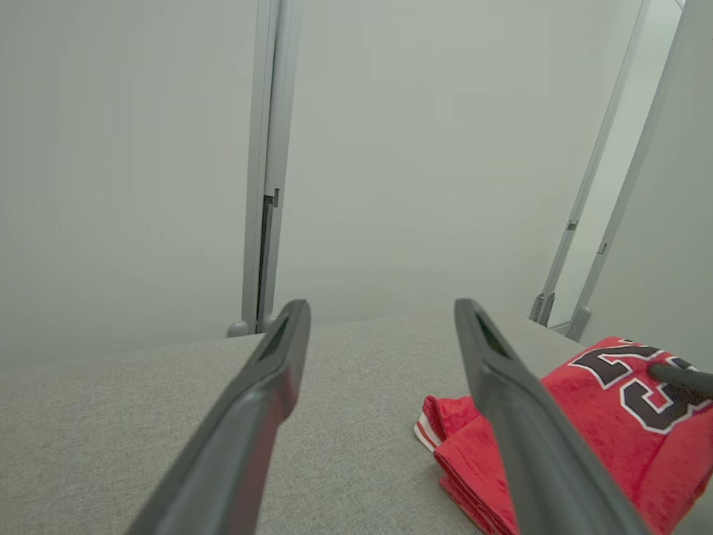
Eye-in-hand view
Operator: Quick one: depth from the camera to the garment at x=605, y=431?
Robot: 9.7 inches
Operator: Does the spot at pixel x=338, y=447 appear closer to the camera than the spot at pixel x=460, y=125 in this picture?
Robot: yes
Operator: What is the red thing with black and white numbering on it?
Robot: A piece of clothing
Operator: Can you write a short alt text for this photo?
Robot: A robot gripper reaches over a grey surface with a crumpled red jersey-like garment at the right.
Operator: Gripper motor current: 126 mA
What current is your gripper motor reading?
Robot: The gripper motor current is 126 mA.
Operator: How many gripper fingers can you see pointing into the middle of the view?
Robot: Two
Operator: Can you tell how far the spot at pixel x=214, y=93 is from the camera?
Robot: 22.7 inches
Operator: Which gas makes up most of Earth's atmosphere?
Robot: Nitrogen
